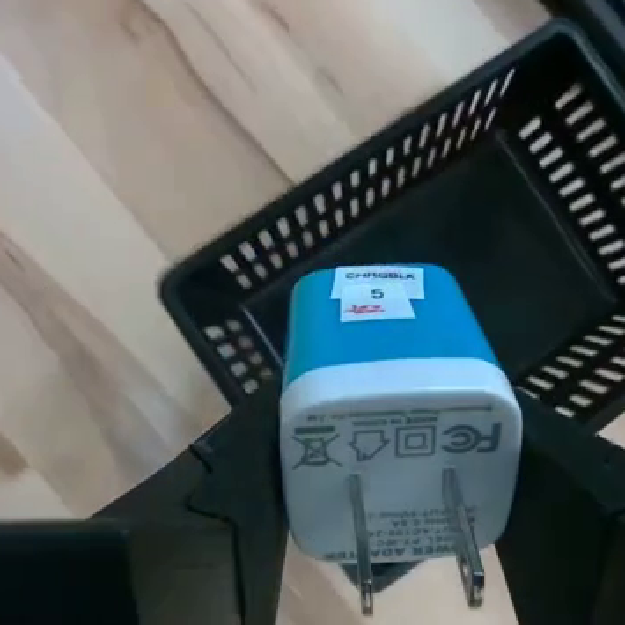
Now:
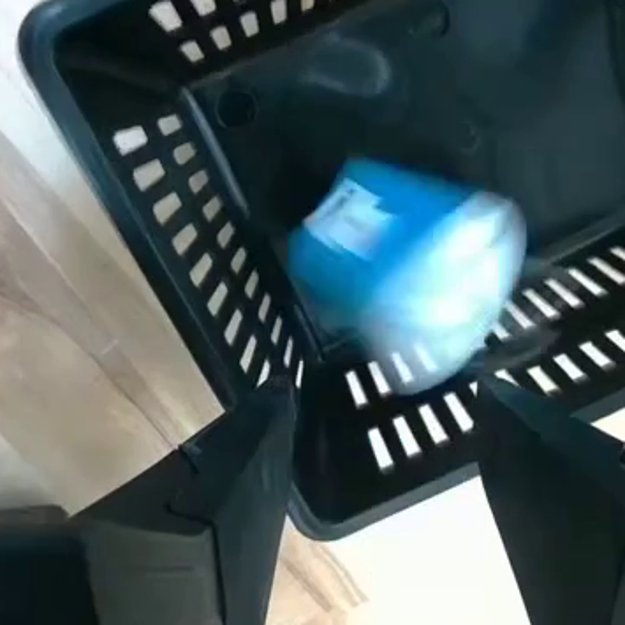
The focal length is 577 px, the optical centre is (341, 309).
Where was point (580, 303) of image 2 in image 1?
[538, 397]
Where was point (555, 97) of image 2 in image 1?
[484, 267]
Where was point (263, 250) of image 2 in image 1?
hidden
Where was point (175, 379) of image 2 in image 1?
hidden
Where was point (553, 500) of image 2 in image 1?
on the gripper
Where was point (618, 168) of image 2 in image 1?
[544, 302]
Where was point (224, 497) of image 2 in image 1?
on the gripper
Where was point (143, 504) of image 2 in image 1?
on the gripper
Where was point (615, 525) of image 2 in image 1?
on the gripper
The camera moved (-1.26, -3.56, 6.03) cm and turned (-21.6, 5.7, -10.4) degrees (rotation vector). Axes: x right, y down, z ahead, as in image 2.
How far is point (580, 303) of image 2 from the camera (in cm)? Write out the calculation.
Same point in image 1: (538, 397)
Lens distortion: small
Corrected for the turn = (538, 397) rotated by (21.6, -5.7, 10.4) degrees = (477, 207)
Parallax in x = 477 - 580 = -103 px
Pixels from centre = 477 - 341 = 136 px
Depth = (focal length × move right - pixels from centre × move ahead) / parallax = (577 × (-1.26) - 136 × 6.03) / (-103) = (-727.02 - 820.08) / (-103) = -1547.1 / (-103) = 15.0 cm
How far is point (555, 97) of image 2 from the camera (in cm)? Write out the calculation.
Same point in image 1: (484, 267)
Lens distortion: small
Corrected for the turn = (484, 267) rotated by (21.6, -5.7, 10.4) degrees = (461, 60)
Parallax in x = 461 - 555 = -94 px
Pixels from centre = 461 - 341 = 120 px
Depth = (focal length × move right - pixels from centre × move ahead) / parallax = (577 × (-1.26) - 120 × 6.03) / (-94) = (-727.02 - 723.6) / (-94) = -1450.62 / (-94) = 15.4 cm
